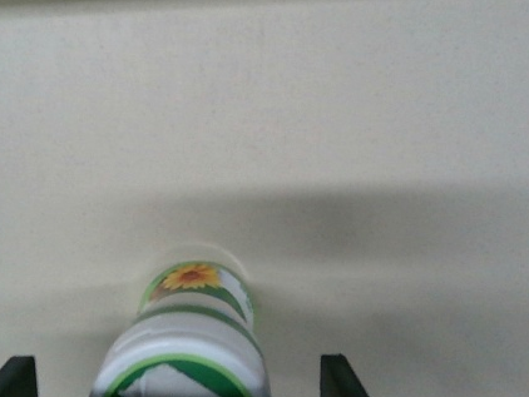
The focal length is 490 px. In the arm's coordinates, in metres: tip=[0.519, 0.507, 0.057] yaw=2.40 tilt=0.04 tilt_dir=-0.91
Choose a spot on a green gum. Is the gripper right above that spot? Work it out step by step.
Green gum: at (184, 387)
Where the gripper would land: (181, 359)
Error right in the image ≈ 0.004 m
Error up in the image ≈ 0.003 m
Image right, in the arm's axes = (cos(yaw), sin(yaw)) = (cos(2.40), sin(2.40)) = (-0.737, 0.675)
Image up, in the arm's axes = (-sin(yaw), cos(yaw)) = (-0.675, -0.737)
Move = error right · image right + error up · image up = 0.004 · (-0.737, 0.675) + 0.003 · (-0.675, -0.737) = (-0.005, 0.000) m
Goal = tip + move = (0.519, 0.507) + (-0.005, 0.000) = (0.514, 0.507) m
Length of the move = √((-0.005)² + 0.000²) = 0.005 m
Lined up (within 0.02 m)? 0.005 < 0.02, so yes
